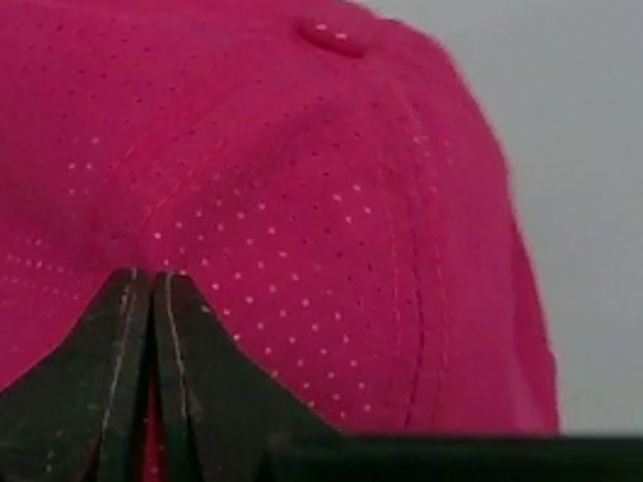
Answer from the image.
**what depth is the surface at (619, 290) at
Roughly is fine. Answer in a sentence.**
The range from the camera to the surface at (619, 290) is 531 mm.

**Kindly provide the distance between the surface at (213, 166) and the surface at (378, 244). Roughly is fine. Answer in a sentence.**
The surface at (213, 166) and the surface at (378, 244) are 28 mm apart.

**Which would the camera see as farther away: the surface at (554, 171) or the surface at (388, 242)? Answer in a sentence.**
Between the surface at (554, 171) and the surface at (388, 242), the greater distance from the camera belongs to the surface at (554, 171).

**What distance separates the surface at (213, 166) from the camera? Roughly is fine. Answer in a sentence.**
The z-distance from the camera to the surface at (213, 166) is 148 mm.

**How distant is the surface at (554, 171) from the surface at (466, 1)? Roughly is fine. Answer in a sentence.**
The real-world distance between the surface at (466, 1) and the surface at (554, 171) is approximately 105 mm.

